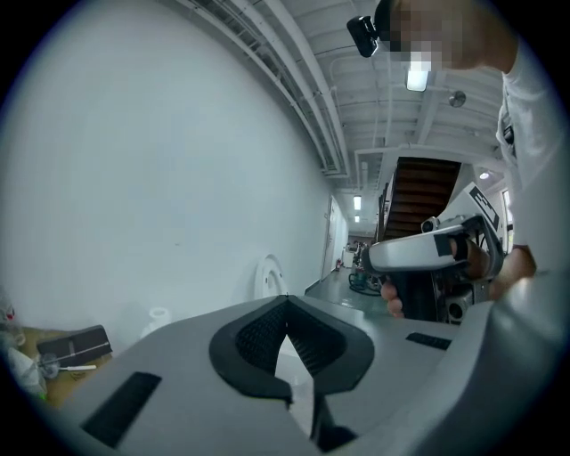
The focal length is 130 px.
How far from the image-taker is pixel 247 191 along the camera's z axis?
0.94 metres

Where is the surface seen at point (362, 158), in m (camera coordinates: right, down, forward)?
(1.385, -1.283, 2.060)

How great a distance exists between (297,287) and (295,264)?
1.350 ft

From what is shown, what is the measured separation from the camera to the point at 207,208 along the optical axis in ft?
2.26

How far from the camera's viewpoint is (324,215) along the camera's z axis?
283.6 cm

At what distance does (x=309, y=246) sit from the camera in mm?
2151

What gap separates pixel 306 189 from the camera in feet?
6.17

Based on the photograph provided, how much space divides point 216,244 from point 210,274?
18.8 cm

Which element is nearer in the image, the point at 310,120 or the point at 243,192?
the point at 243,192

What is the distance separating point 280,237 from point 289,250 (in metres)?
0.29

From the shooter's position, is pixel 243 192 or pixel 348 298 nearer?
pixel 243 192

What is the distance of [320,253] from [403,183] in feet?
7.26

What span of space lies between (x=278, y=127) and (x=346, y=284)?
3410 millimetres

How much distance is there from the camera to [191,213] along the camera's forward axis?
0.60 meters

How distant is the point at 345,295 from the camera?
2.31 meters

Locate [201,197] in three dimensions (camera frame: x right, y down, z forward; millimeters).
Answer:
(-457, -173, 648)

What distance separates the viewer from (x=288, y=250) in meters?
1.54

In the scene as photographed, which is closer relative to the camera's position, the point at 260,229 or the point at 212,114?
the point at 212,114

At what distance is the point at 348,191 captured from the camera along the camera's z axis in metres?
3.45

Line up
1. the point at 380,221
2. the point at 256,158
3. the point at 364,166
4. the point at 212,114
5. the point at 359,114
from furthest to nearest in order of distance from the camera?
the point at 380,221, the point at 364,166, the point at 359,114, the point at 256,158, the point at 212,114

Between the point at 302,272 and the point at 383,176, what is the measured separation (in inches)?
102.28

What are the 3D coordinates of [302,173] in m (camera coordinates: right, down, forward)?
(0.220, -0.755, 1.722)

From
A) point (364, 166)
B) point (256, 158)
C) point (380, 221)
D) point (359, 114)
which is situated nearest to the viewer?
point (256, 158)
